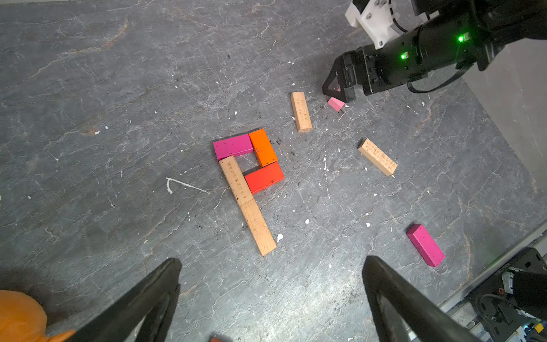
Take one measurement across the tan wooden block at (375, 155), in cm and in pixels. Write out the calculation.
Actual span: about 7.6 cm
Edges: (363, 144), (393, 171)
Span in pixels = sqrt((393 - 363)^2 + (171 - 144)^2) = 40 px
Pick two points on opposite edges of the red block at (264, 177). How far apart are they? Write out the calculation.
Actual span: about 5.9 cm
Edges: (248, 185), (281, 170)
Span in pixels = sqrt((281 - 248)^2 + (185 - 170)^2) = 36 px
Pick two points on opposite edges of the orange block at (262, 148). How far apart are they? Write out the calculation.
Actual span: about 5.9 cm
Edges: (255, 131), (269, 163)
Span in pixels = sqrt((269 - 255)^2 + (163 - 131)^2) = 35 px
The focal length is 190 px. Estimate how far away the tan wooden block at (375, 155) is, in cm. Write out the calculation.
Depth = focal length * actual span / span in pixels = 190 * 7.6 / 40 = 36.1 cm
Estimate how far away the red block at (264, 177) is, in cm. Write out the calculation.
Depth = focal length * actual span / span in pixels = 190 * 5.9 / 36 = 31.1 cm
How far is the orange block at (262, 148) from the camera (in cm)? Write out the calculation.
Depth = focal length * actual span / span in pixels = 190 * 5.9 / 35 = 32.0 cm
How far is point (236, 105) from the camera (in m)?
0.357
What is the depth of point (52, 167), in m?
0.270
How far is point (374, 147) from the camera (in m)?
0.372
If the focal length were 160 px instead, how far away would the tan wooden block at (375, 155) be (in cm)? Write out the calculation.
Depth = focal length * actual span / span in pixels = 160 * 7.6 / 40 = 30.4 cm
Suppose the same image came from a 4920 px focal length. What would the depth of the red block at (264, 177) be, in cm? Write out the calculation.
Depth = focal length * actual span / span in pixels = 4920 * 5.9 / 36 = 806.3 cm
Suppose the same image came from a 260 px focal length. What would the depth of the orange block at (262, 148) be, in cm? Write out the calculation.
Depth = focal length * actual span / span in pixels = 260 * 5.9 / 35 = 43.8 cm
